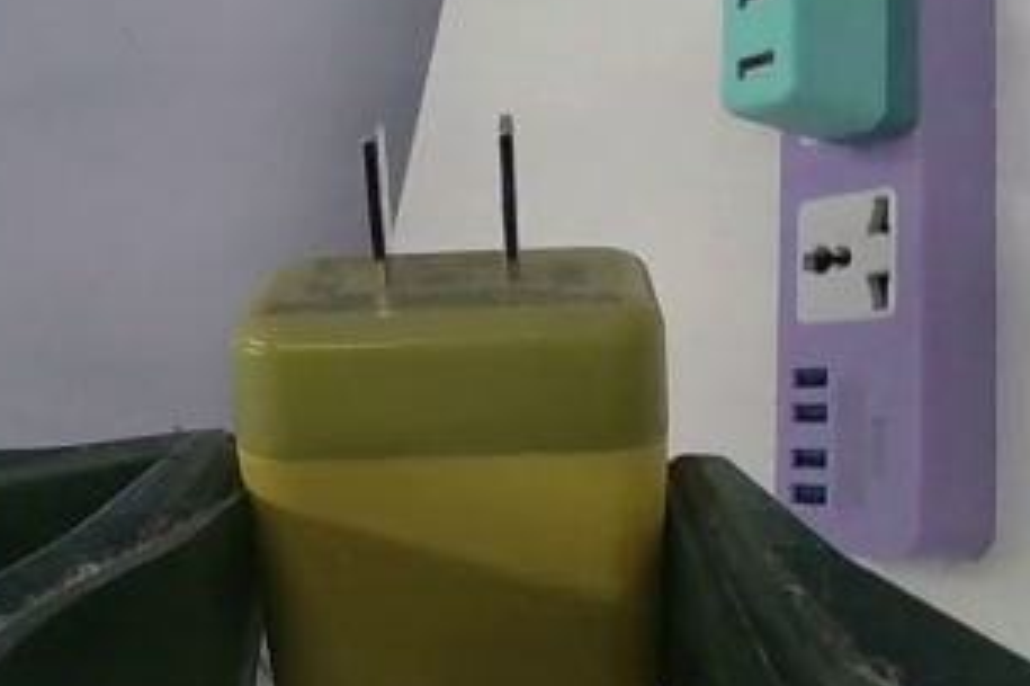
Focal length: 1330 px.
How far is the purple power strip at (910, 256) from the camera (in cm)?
34.4
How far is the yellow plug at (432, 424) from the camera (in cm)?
12.2
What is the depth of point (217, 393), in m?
0.650
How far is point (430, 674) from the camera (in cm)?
12.9
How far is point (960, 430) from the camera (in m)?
0.330
